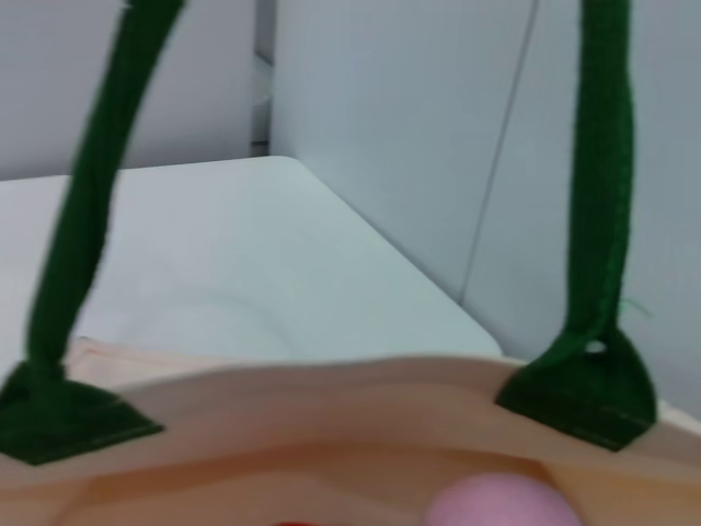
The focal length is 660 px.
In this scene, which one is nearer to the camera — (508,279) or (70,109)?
(508,279)

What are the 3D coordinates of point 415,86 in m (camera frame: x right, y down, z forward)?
(0.049, -0.151, 0.561)

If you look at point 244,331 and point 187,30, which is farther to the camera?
point 187,30

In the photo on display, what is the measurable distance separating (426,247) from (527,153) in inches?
5.99

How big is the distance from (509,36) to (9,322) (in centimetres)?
40.1

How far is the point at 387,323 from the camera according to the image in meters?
0.519

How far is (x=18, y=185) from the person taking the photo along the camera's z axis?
65.2cm

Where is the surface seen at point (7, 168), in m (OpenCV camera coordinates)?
(-0.361, -0.099, 0.690)

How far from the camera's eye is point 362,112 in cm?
64.6

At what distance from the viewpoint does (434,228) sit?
573mm

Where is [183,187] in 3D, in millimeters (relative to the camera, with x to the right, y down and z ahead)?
(-181, -80, 690)

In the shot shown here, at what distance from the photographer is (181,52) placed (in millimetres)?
731

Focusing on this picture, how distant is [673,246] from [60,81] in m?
0.592

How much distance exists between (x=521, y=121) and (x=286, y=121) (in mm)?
410

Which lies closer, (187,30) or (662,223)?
(662,223)

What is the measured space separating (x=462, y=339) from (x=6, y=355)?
320 millimetres

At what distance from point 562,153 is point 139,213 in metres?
0.395

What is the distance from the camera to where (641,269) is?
393 mm

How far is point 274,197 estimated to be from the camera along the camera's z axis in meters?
0.693

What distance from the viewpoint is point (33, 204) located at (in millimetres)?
625

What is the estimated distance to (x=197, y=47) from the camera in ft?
2.424
